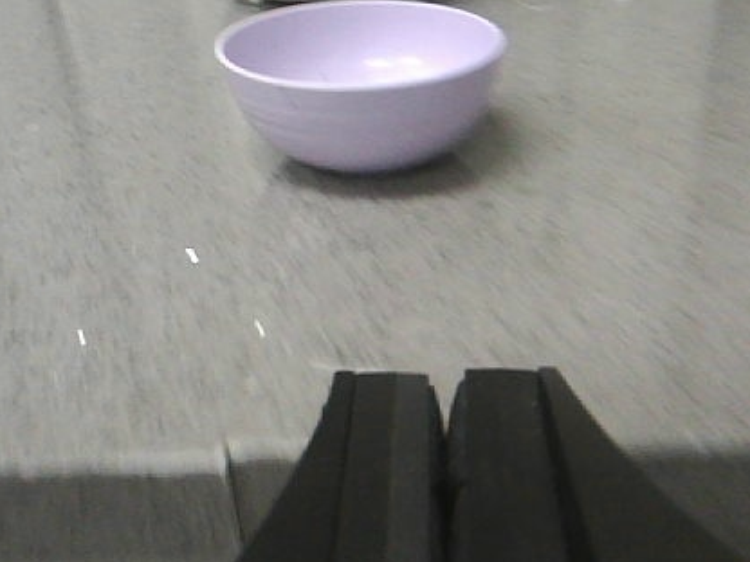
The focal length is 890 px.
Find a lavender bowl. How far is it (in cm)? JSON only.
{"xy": [422, 54], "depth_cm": 46.6}
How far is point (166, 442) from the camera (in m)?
0.265
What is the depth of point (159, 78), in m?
0.549
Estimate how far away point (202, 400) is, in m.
0.280
